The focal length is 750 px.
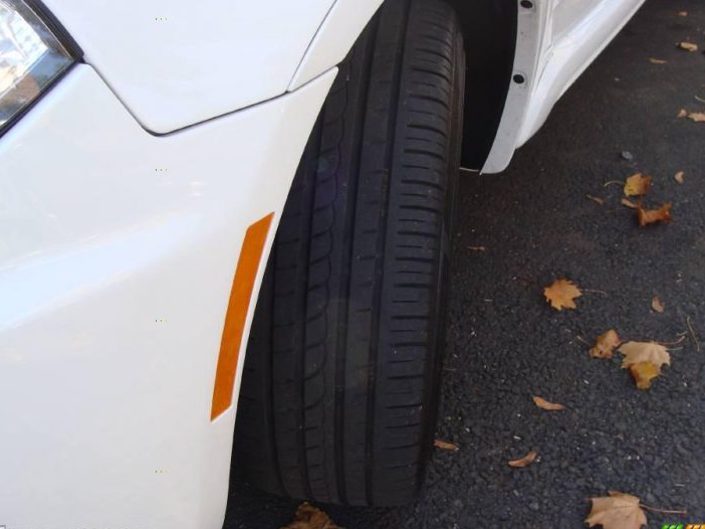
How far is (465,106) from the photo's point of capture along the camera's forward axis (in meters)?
1.98

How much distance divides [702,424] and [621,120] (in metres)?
1.67

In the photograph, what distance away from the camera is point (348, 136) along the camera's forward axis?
4.04 feet

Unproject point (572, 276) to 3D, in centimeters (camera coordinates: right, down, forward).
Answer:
(67, 4, 230)

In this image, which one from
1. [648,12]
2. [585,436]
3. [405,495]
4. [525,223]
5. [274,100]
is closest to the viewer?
[274,100]

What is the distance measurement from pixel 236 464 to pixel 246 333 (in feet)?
1.50

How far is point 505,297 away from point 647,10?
9.48ft

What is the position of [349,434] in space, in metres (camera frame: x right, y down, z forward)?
(0.00, 0.30, 1.32)

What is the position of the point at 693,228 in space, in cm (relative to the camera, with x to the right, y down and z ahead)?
(112, -12, 249)

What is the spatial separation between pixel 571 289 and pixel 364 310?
116 cm

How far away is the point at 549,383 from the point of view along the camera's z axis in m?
1.93

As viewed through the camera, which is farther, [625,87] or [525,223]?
[625,87]

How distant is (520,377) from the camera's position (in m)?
1.95

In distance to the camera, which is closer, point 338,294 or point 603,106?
point 338,294

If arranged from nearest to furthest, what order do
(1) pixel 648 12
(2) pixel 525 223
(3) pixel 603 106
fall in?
(2) pixel 525 223 < (3) pixel 603 106 < (1) pixel 648 12

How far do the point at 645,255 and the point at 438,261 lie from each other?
1314 millimetres

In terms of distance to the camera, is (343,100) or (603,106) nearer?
(343,100)

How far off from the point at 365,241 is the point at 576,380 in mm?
960

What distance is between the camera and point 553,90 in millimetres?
1876

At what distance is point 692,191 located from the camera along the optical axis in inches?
105

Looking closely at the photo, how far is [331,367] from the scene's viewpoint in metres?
1.26

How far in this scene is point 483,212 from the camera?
2597 mm

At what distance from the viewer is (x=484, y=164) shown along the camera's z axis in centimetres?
196
